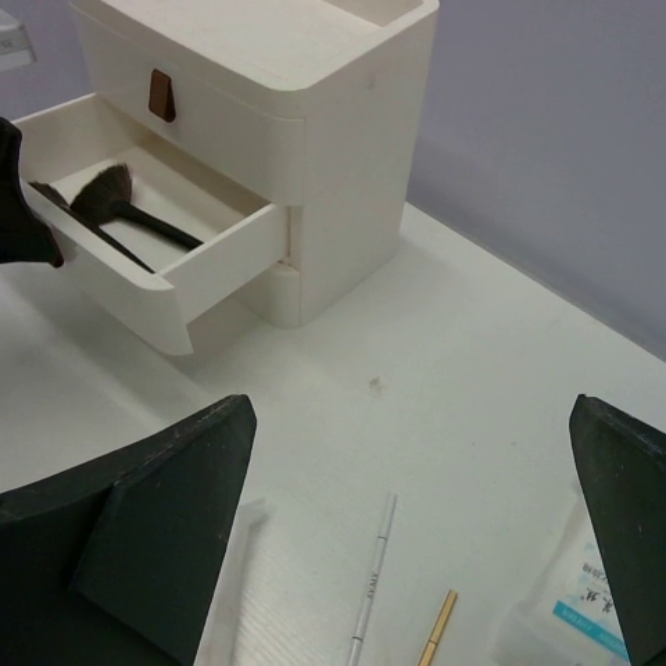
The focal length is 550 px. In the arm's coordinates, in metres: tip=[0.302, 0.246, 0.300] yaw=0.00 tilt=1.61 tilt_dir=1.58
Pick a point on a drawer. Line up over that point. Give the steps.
Drawer: pixel (254, 146)
Spot straight below the gripper: (340, 662)
Gap right in the image ≈ -0.106 m
Gap up in the image ≈ 0.292 m
Image right, in the arm's axes = (cos(yaw), sin(yaw)) = (cos(0.00), sin(0.00)) = (1.000, 0.000)
Image up, in the arm's axes = (-sin(yaw), cos(yaw)) = (0.000, 1.000)
Move = gap right × image right + gap up × image up = -0.106 × (1.000, 0.000) + 0.292 × (0.000, 1.000) = (-0.106, 0.292) m
Goal = tip + move = (0.302, 0.246) + (-0.106, 0.292) = (0.196, 0.538) m
Distance to move = √((-0.106)² + 0.292²) = 0.311 m
Lined up already (within 0.02 m)? 0.311 ≥ 0.02, so no
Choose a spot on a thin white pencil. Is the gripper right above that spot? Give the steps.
Thin white pencil: pixel (393, 498)
Spot straight below the gripper: (340, 662)
Gap right in the image ≈ 0.032 m
Gap up in the image ≈ 0.121 m
Image right, in the arm's axes = (cos(yaw), sin(yaw)) = (cos(0.00), sin(0.00)) = (1.000, 0.000)
Image up, in the arm's axes = (-sin(yaw), cos(yaw)) = (0.000, 1.000)
Move = gap right × image right + gap up × image up = 0.032 × (1.000, 0.000) + 0.121 × (0.000, 1.000) = (0.032, 0.121) m
Goal = tip + move = (0.302, 0.246) + (0.032, 0.121) = (0.334, 0.367) m
Distance to move = √(0.032² + 0.121²) = 0.125 m
Lined up (within 0.02 m)? 0.125 ≥ 0.02, so no
